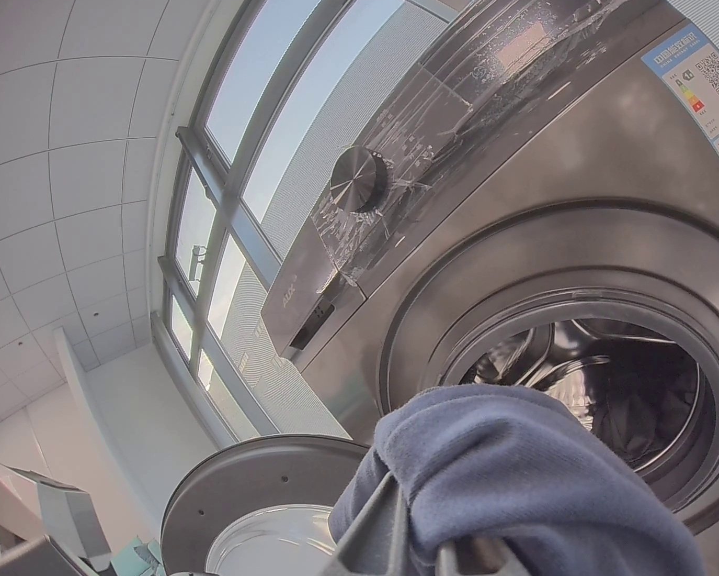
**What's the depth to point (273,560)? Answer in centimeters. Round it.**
About 23 cm.

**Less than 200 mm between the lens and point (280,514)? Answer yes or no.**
No

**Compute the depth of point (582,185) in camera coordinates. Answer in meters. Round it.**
Estimated at 0.14 m.

